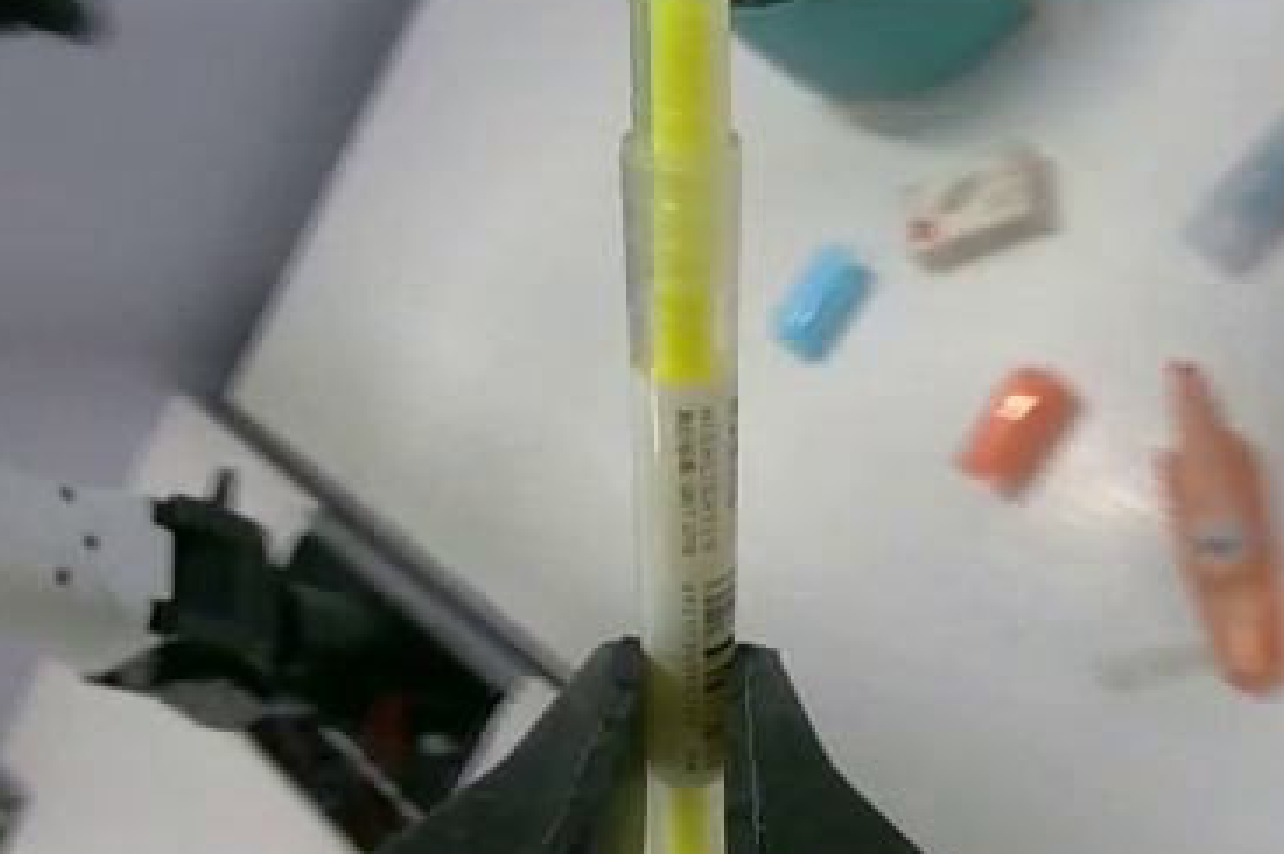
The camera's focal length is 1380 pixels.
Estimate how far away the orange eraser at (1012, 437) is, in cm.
48.2
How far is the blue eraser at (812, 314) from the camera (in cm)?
55.2
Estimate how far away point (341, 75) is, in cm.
86.9
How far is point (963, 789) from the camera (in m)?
0.479
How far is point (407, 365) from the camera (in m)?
0.745
